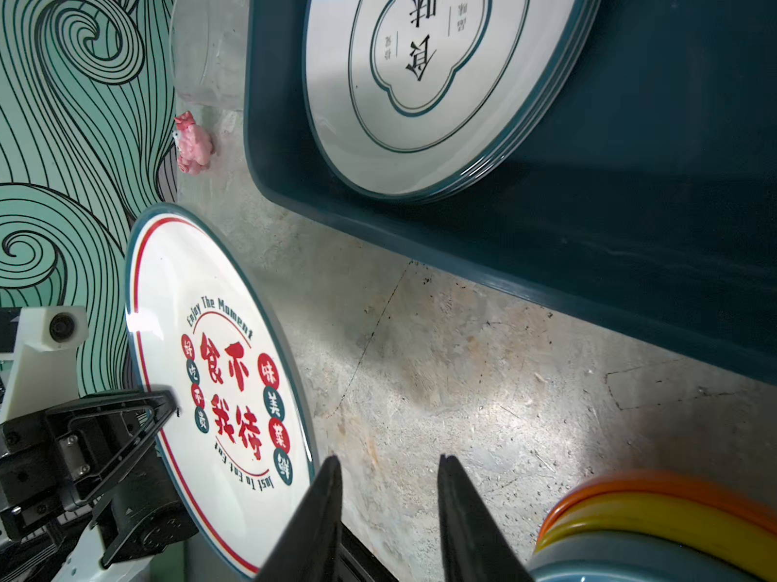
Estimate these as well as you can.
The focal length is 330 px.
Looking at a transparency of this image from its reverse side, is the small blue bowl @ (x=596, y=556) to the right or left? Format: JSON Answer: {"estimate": "left"}
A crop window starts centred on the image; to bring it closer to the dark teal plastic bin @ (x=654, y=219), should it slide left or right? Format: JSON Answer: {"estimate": "right"}
